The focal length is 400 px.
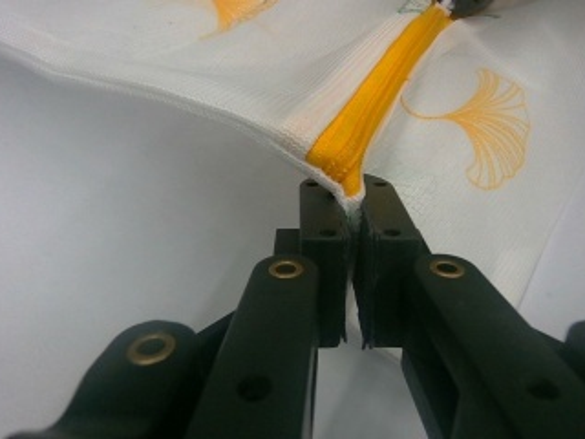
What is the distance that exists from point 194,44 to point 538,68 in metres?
0.155

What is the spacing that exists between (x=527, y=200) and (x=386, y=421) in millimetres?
97

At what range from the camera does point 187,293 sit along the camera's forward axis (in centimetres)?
12.1

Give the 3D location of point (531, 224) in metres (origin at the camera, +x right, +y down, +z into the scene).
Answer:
(0.088, 0.002, 0.140)

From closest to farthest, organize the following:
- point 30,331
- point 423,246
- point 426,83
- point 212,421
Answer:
point 212,421 < point 423,246 < point 30,331 < point 426,83

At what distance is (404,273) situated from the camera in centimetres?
7.9

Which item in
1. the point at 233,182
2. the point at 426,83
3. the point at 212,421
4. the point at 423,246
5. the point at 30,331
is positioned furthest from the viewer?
the point at 426,83

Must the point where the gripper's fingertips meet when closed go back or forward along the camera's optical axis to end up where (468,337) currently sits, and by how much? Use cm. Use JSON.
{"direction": "back", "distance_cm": 5.1}

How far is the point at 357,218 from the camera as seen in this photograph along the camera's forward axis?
0.093 meters

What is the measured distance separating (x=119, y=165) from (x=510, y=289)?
0.139 meters

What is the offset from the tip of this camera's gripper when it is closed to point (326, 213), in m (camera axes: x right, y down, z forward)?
(-0.004, 0.003, -0.018)

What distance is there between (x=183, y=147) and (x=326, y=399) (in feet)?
0.317

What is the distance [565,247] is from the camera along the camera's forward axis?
5.39 inches

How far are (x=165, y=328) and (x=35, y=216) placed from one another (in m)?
0.090

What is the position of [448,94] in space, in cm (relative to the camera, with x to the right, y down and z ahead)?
(6.6, -5.3, 16.4)

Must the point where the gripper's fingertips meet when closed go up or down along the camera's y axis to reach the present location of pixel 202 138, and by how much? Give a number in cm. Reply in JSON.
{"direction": "up", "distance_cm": 2.5}

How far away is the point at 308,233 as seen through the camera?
8.2 centimetres

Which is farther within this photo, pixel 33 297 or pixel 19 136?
pixel 19 136

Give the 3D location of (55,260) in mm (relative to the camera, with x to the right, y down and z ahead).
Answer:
(-71, 12, 123)

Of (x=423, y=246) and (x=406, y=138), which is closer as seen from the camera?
(x=423, y=246)

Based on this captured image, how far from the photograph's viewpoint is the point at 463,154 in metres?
0.148

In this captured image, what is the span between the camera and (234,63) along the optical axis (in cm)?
16.2

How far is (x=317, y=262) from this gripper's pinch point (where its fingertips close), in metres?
0.030

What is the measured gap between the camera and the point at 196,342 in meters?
0.063

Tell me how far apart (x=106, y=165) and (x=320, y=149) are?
0.265ft

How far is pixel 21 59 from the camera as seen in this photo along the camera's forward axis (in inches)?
5.85

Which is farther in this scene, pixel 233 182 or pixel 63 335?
pixel 233 182
